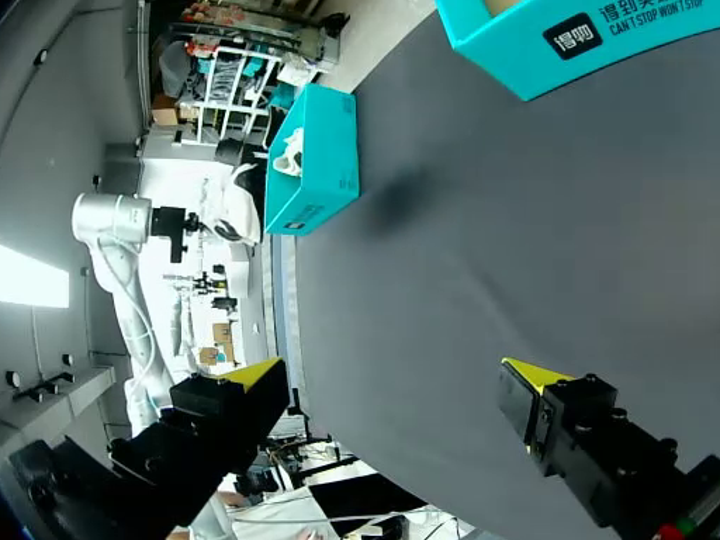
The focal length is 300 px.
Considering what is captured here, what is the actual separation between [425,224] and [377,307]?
0.679 feet

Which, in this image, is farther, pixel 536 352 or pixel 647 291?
pixel 536 352

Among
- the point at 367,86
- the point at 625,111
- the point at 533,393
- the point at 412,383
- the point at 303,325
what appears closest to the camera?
the point at 533,393

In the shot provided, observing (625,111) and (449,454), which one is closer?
(625,111)

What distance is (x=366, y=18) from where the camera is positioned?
223.1 centimetres

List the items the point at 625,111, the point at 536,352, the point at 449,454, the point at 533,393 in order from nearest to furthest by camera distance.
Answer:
the point at 533,393, the point at 625,111, the point at 536,352, the point at 449,454

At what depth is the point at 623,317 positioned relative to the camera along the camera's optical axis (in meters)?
0.20

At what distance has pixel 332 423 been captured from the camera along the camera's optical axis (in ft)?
2.71

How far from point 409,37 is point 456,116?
0.924ft

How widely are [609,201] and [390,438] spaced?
0.58m

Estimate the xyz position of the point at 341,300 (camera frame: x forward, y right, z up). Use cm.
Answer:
(73.0, -4.7, -7.5)

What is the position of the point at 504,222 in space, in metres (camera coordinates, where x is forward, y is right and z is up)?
(0.335, 0.179, 0.058)

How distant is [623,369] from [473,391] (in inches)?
8.63

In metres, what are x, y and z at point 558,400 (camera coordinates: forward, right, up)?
(0.059, 0.050, -0.035)

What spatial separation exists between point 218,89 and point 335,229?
3.68 metres

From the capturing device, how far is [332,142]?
2.066ft

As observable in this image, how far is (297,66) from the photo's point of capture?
2793mm

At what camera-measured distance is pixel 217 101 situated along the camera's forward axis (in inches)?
129.38

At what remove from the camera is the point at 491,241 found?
353 millimetres

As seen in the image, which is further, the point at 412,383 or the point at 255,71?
the point at 255,71

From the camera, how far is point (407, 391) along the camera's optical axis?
50.7 centimetres

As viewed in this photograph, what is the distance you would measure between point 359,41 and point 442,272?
2983 millimetres

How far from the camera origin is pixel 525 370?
8.7 cm
